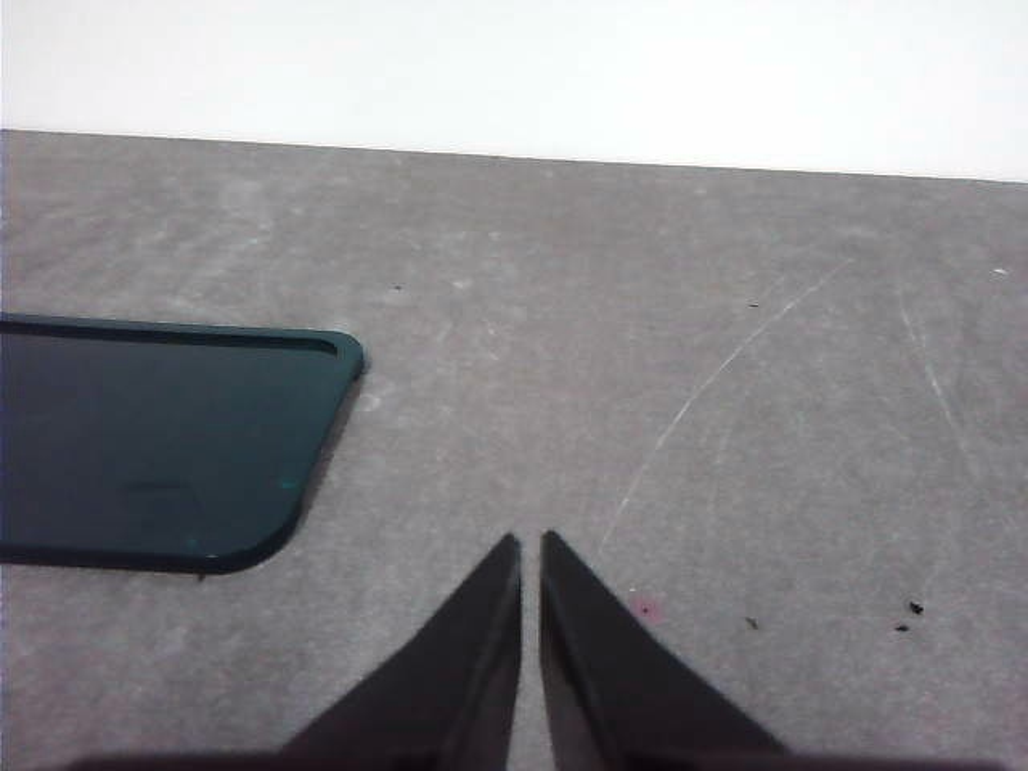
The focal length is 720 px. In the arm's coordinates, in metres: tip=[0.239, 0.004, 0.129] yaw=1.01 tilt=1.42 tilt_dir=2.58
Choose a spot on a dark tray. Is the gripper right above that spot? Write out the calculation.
Dark tray: at (145, 442)
Spot straight below the gripper: below the picture
Offset right in the picture: about -0.167 m
Offset up in the picture: about 0.168 m
Picture right, in the arm's axes = (cos(yaw), sin(yaw)) = (cos(1.01), sin(1.01)) = (0.532, 0.847)
Picture up, in the arm's axes = (-sin(yaw), cos(yaw)) = (-0.847, 0.532)
Move = offset right * picture right + offset up * picture up = -0.167 * (0.532, 0.847) + 0.168 * (-0.847, 0.532) = (-0.231, -0.052) m
Goal = tip + move = (0.239, 0.004) + (-0.231, -0.052) = (0.008, -0.048) m
Distance to move = sqrt((-0.231)^2 + (-0.052)^2) = 0.237 m
Lined up (within 0.02 m)? 0.237 >= 0.02, so no
